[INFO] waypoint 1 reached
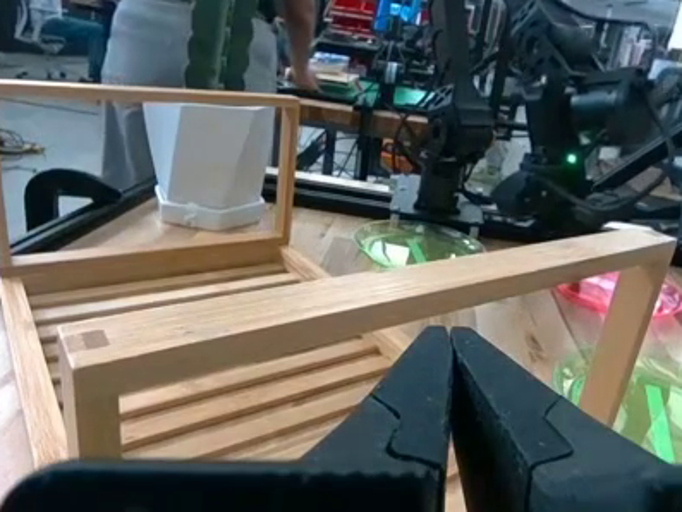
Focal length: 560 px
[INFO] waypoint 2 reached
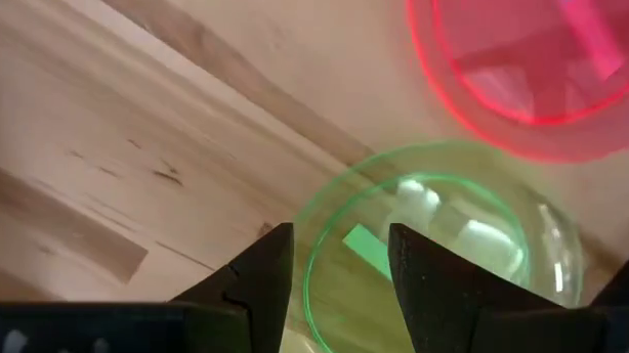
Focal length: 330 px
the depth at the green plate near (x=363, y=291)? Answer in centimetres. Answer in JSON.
{"answer_cm": 17.2}

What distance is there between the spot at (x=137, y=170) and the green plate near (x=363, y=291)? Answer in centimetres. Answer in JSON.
{"answer_cm": 12.6}

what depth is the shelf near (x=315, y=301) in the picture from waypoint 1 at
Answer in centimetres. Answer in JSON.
{"answer_cm": 16.0}

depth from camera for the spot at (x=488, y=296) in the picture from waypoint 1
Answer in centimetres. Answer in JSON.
{"answer_cm": 19.5}

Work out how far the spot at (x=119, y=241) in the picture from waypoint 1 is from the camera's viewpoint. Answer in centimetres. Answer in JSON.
{"answer_cm": 61.4}

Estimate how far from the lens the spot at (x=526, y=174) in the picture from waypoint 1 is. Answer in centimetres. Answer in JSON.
{"answer_cm": 61.2}

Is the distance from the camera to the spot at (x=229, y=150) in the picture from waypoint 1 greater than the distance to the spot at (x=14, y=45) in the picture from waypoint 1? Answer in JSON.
{"answer": false}

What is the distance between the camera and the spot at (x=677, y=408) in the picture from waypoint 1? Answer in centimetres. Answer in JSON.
{"answer_cm": 41.5}

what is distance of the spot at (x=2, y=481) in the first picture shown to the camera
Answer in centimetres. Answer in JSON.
{"answer_cm": 30.6}

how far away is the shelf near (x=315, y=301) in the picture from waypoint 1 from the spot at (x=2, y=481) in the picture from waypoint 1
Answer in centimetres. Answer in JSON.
{"answer_cm": 24.5}

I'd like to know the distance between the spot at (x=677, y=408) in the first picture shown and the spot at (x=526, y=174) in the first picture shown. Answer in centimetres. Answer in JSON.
{"answer_cm": 29.7}

